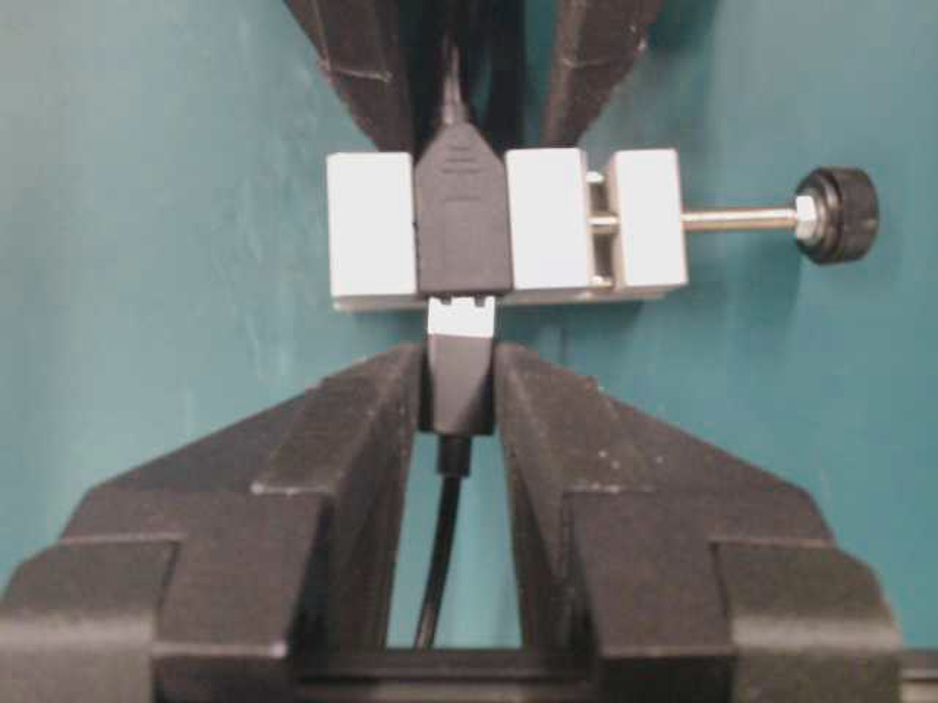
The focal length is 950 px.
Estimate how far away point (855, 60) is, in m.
0.190
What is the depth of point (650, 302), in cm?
19.0
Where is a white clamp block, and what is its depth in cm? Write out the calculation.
Location: (642, 179)
Edge pixels: (640, 151), (652, 294)
Size in the image = √((652 - 640)² + (294 - 151)²) = 144 px
Real size ≈ 2.5 cm
Distance from the camera = focal length · real size / size in the image = 950 · 2.5 / 144 = 16.5 cm
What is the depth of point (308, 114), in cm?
18.4
